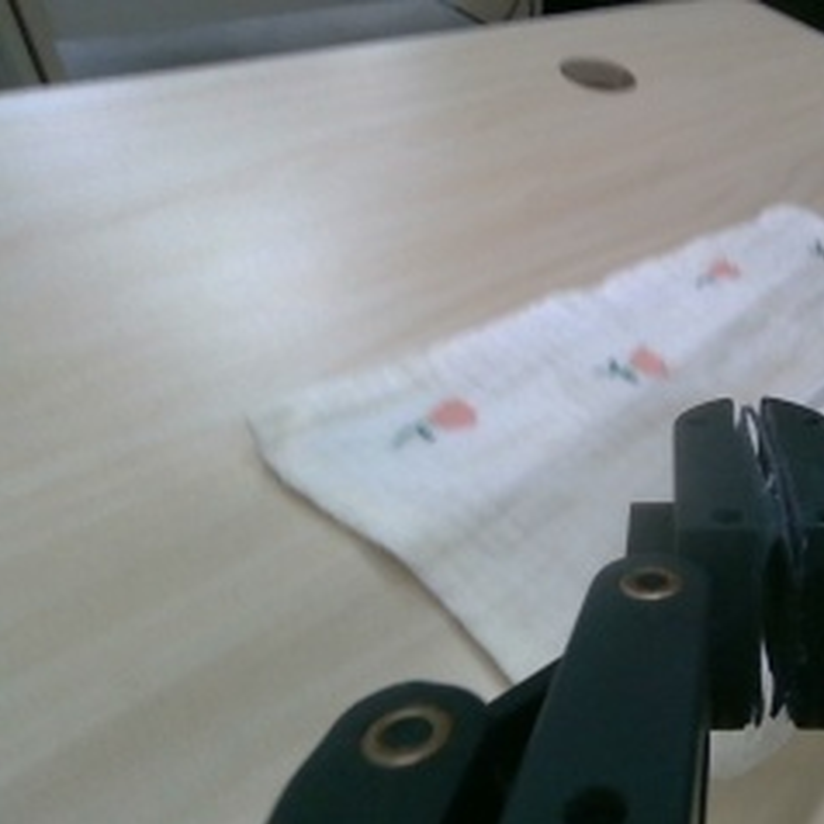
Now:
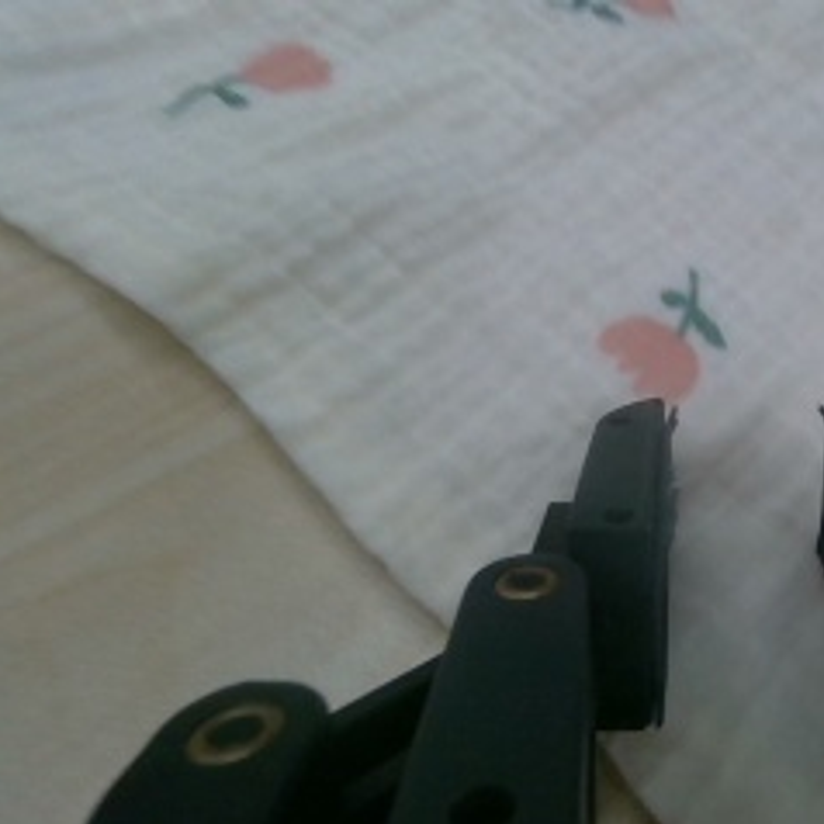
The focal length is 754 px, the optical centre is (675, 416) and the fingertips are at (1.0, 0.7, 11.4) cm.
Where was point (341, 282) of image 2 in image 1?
[494, 540]
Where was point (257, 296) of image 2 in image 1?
[451, 549]
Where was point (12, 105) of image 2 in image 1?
[318, 443]
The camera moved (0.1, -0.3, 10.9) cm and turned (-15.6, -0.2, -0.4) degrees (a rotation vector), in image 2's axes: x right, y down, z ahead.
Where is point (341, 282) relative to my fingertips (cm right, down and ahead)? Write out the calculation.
In image 1: (494, 540)
Lens distortion: small
Without the rotation = (494, 540) rotated by (15.6, 0.2, 0.4) degrees = (498, 332)
Shift in x = 498 − 341 = 157 px
Pixels from centre = 498 − 675 = -177 px
Depth = (focal length × move right − pixels from centre × move ahead) ÷ shift = (754 × 0.1 − (-177) × 10.9) ÷ 157 = (75.4 − (-1929.3)) ÷ 157 = 2004.7 ÷ 157 = 12.8 cm
Right of the camera = (x − centre x) × depth ÷ focal length = (341 − 675) × 12.8 ÷ 754 = -5.7 cm
Down from the camera = (y − centre y) × depth ÷ focal length = (282 − 416) × 12.8 ÷ 754 = -2.3 cm
Offset = (right, down, depth) − fingertips = (-5.7, -2.3, 12.8) − (1.0, 0.7, 11.4) = (-6.7, -3.0, 1.4) cm
Between the fingers? no
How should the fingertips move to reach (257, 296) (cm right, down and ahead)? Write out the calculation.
In image 1: (451, 549)
Lens distortion: small
Without the rotation = (451, 549) rotated by (15.6, 0.2, 0.4) degrees = (456, 341)
Shift in x = 456 − 257 = 199 px
Pixels from centre = 456 − 675 = -219 px
Depth = (focal length × move right − pixels from centre × move ahead) ÷ shift = (754 × 0.1 − (-219) × 10.9) ÷ 199 = (75.4 − (-2387.1)) ÷ 199 = 2462.5 ÷ 199 = 12.4 cm
Right of the camera = (x − centre x) × depth ÷ focal length = (257 − 675) × 12.4 ÷ 754 = -6.9 cm
Down from the camera = (y − centre y) × depth ÷ focal length = (296 − 416) × 12.4 ÷ 754 = -2.0 cm
Offset = (right, down, depth) − fingertips = (-6.9, -2.0, 12.4) − (1.0, 0.7, 11.4) = (-7.9, -2.7, 1.0) cm
Between the fingers? no
